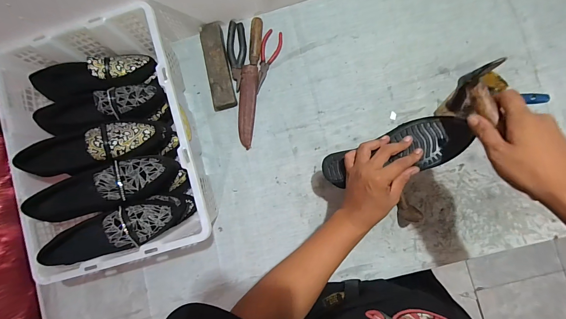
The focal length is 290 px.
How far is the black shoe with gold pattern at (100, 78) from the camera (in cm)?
64.0
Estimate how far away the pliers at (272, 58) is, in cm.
68.6
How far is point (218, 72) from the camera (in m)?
0.660
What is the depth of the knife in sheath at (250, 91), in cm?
67.7
